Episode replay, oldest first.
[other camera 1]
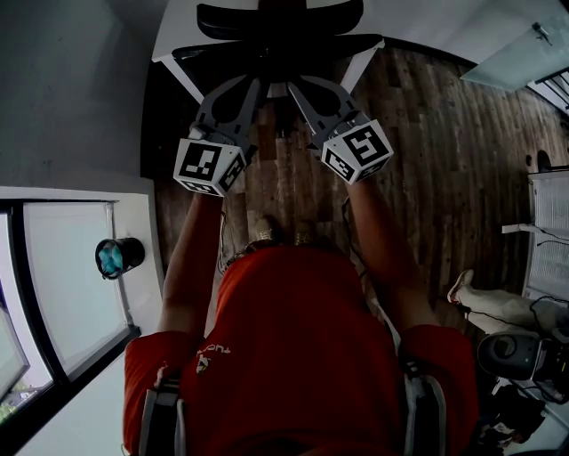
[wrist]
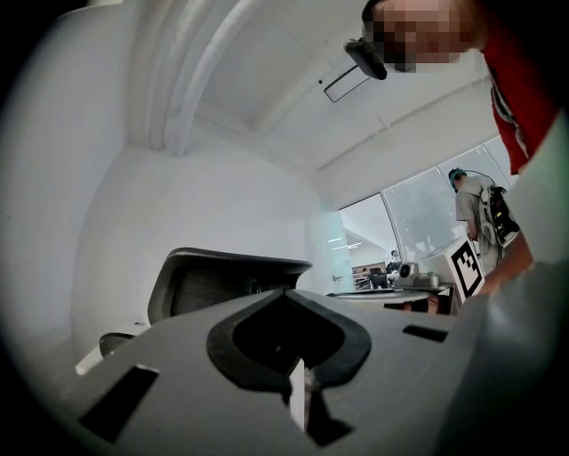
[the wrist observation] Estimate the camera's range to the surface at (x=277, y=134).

2.19 meters

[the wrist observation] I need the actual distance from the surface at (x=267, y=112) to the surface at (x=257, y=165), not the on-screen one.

1.02 meters

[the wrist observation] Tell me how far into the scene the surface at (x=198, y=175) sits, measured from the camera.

1.15 meters

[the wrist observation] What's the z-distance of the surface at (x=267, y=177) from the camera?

1.77 meters

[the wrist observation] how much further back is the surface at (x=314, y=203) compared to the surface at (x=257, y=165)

0.56 meters

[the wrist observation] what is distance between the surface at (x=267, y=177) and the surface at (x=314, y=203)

0.96 meters

